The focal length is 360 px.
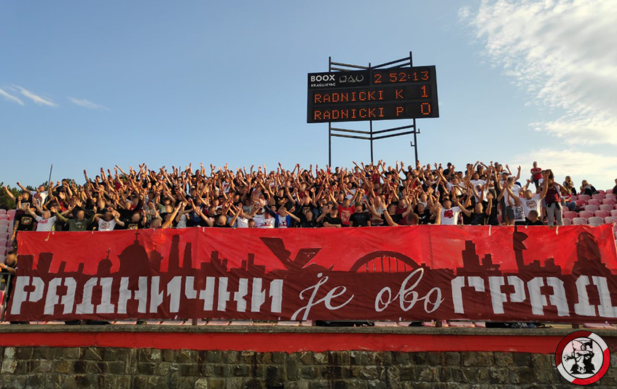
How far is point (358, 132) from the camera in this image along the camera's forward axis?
2258 cm

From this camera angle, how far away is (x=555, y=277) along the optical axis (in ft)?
20.2

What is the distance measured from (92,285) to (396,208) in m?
6.98

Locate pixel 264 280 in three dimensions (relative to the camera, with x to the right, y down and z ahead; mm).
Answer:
(-782, 1531, 6484)

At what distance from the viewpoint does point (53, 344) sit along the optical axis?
6270mm

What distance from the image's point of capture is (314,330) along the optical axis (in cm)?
596

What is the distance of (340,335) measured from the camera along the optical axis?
597cm

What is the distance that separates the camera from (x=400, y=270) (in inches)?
250

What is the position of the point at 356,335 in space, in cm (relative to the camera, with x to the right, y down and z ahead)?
(79, 232, 596)

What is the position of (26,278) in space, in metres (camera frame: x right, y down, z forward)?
(-5.34, 1.59, 6.87)

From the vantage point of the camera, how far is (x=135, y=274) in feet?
21.9

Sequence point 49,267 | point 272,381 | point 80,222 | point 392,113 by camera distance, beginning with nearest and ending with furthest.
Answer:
point 272,381 → point 49,267 → point 80,222 → point 392,113

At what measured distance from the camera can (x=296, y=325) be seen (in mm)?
6129

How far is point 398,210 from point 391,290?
3495 mm

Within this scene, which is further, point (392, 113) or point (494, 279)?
point (392, 113)

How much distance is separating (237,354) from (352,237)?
2790 mm

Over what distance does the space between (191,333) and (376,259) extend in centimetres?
342

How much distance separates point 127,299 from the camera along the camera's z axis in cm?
659

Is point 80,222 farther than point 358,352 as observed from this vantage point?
Yes

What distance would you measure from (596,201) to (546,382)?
12.1 m

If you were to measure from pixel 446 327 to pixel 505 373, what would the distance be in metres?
1.05

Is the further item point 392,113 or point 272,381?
point 392,113

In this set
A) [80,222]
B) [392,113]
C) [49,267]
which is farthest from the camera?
[392,113]
